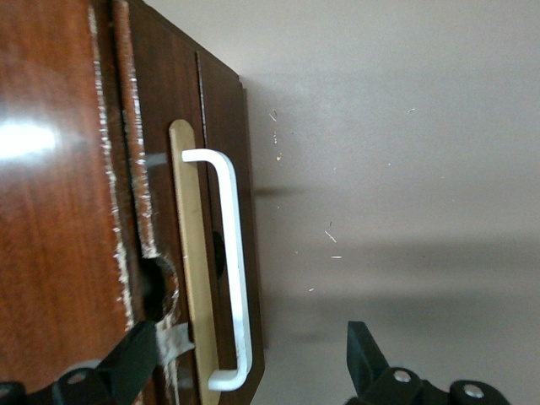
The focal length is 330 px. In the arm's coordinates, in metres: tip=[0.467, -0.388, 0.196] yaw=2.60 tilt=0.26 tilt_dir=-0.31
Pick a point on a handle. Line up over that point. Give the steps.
Handle: at (234, 278)
Going straight down, the gripper lands at: (309, 236)
Offset right in the image: about -0.025 m
Offset up in the image: about 0.009 m (measured parallel to the ground, though from here the point appears below the landing spot)
Image right, in the arm's axes = (cos(yaw), sin(yaw)) = (cos(2.60), sin(2.60)) = (-0.857, 0.516)
Image up, in the arm's axes = (-sin(yaw), cos(yaw)) = (-0.516, -0.857)
Move = offset right * image right + offset up * image up = -0.025 * (-0.857, 0.516) + 0.009 * (-0.516, -0.857) = (0.017, -0.021) m
New position = tip + move = (0.467, -0.388) + (0.017, -0.021) = (0.484, -0.409) m
Distance to move = sqrt(0.017^2 + (-0.021)^2) = 0.027 m
Lined up to begin with (within 0.02 m)? 0.027 >= 0.02, so no
